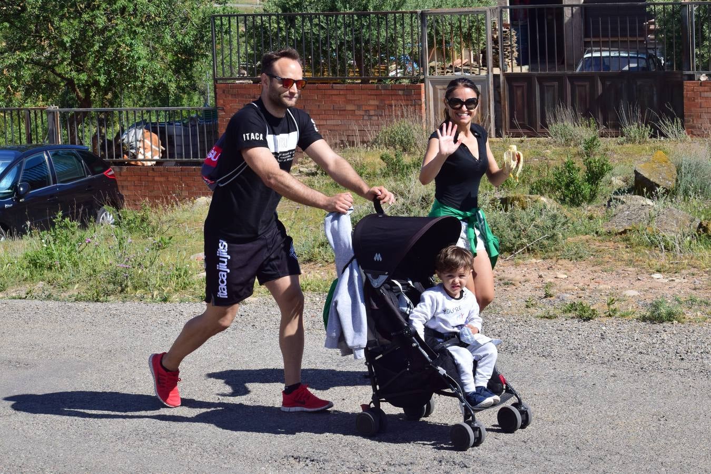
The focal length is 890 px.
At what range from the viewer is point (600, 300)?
7.64 metres

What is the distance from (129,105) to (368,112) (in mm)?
11910

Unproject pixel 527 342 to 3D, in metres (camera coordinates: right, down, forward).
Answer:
(1.28, 0.78, 6.60)

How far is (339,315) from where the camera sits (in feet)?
15.5

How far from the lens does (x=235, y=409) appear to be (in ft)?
17.8

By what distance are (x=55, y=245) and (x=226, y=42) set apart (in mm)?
12934

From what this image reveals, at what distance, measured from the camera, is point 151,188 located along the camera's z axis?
18.6m

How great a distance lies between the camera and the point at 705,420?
191 inches

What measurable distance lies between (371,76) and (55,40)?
27.3 ft

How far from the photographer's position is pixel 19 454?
475cm

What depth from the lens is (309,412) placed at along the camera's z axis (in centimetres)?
527

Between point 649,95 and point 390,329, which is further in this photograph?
point 649,95

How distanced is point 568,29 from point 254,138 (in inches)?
906

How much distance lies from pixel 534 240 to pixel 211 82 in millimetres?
27194

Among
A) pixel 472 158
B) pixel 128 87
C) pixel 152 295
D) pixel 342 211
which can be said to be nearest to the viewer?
pixel 342 211

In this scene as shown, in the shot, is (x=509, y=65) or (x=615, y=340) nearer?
(x=615, y=340)

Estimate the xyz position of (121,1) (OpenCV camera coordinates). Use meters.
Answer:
(-5.39, -5.44, 20.52)

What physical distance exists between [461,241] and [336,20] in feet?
41.6

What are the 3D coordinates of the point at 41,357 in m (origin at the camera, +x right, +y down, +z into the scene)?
(-2.40, 0.92, 6.79)

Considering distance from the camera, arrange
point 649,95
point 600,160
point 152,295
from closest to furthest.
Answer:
point 152,295 < point 600,160 < point 649,95

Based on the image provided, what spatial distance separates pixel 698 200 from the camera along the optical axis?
10961mm

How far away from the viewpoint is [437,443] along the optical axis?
4.68 m

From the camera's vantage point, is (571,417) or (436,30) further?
(436,30)
